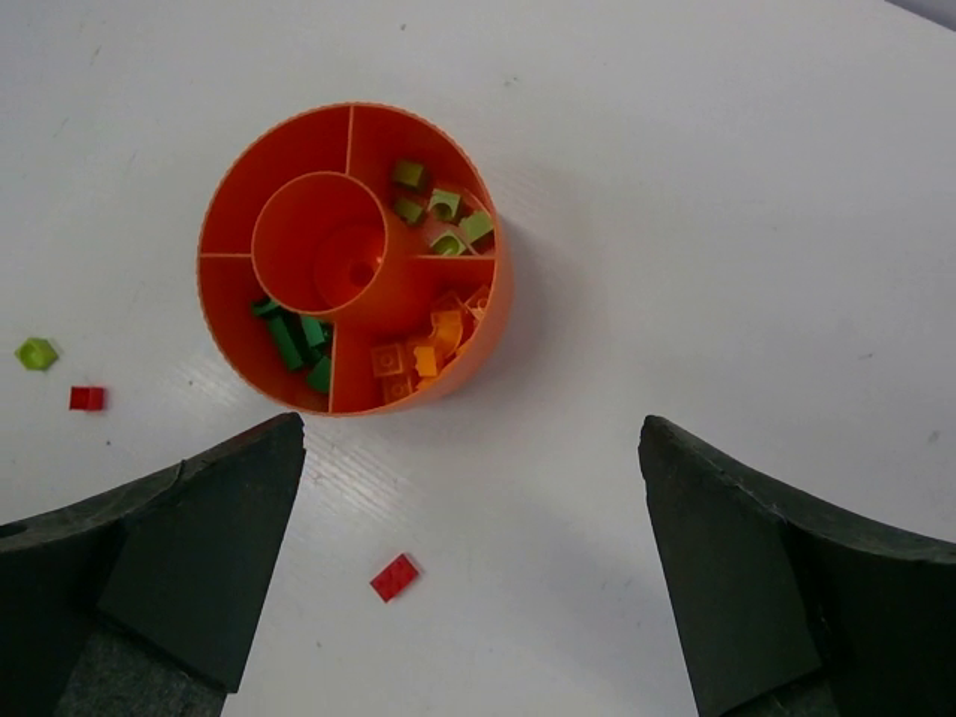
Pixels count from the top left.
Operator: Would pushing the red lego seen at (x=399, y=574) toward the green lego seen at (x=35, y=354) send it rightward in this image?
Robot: No.
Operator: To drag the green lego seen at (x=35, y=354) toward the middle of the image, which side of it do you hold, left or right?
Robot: Right.
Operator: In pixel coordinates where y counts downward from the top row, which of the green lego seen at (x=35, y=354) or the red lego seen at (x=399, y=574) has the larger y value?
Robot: The red lego.
